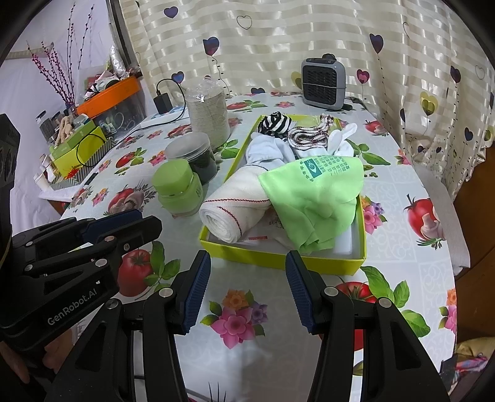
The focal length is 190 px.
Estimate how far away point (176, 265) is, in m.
0.197
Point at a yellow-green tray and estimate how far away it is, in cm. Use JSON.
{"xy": [278, 259], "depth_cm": 16.1}
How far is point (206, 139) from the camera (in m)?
0.254
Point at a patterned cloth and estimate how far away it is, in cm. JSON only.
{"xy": [306, 136], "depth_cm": 21.5}
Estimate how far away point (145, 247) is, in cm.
22.1
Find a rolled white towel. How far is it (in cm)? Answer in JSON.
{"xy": [232, 210], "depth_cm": 15.4}
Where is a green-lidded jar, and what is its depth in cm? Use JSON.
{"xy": [176, 188], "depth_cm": 20.7}
